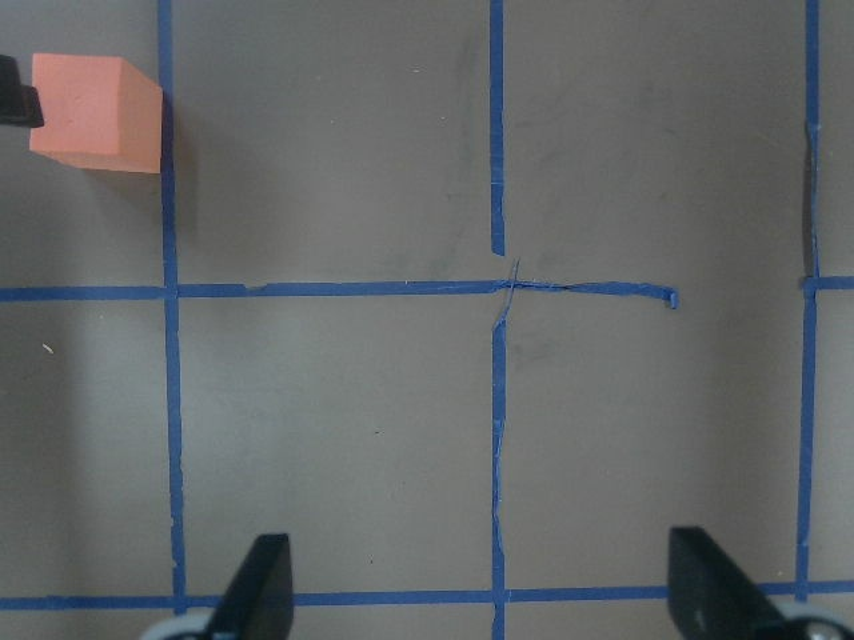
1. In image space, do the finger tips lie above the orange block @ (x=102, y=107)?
no
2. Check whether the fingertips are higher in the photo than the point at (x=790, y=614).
yes
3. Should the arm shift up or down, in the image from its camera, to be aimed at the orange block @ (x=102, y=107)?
up
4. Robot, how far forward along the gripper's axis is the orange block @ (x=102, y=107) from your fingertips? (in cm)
around 25.0cm
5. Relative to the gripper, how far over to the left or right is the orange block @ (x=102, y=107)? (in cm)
left: 22.3cm
